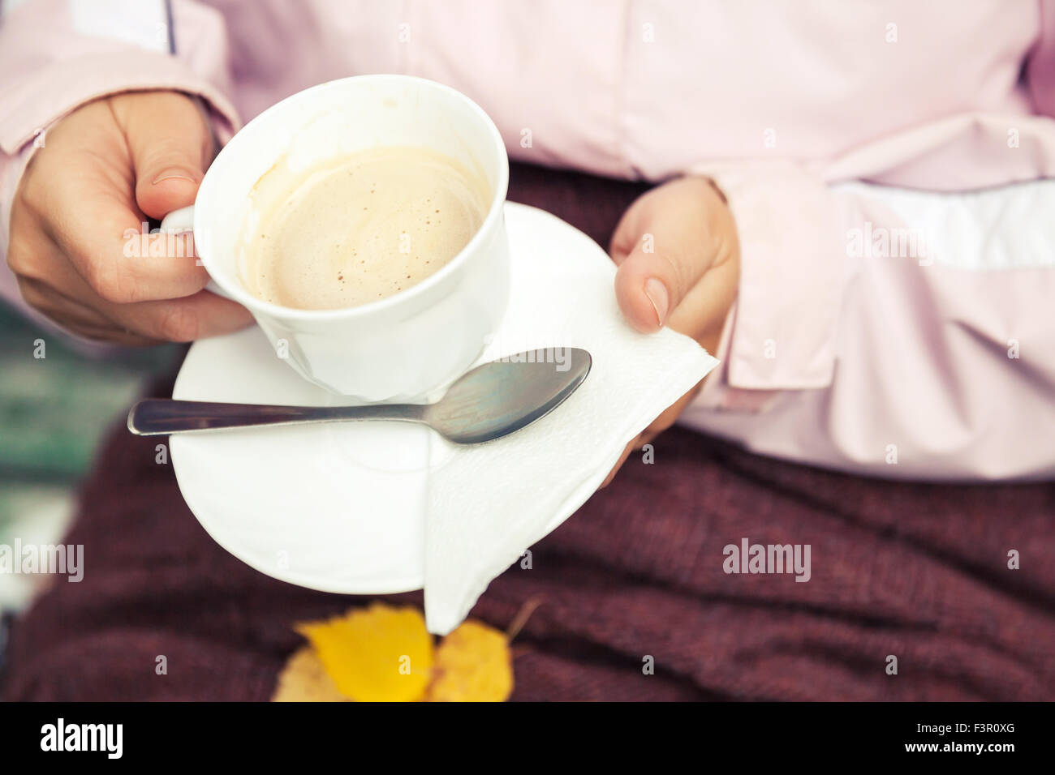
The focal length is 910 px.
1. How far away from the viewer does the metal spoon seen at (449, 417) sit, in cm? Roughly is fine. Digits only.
27
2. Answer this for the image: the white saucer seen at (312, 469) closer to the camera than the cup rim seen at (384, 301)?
No.
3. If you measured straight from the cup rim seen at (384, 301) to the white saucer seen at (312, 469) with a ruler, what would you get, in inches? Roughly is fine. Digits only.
3
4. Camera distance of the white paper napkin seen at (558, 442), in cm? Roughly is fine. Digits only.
25
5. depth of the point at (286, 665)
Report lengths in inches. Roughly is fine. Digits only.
13
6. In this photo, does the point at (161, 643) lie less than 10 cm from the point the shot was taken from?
No.
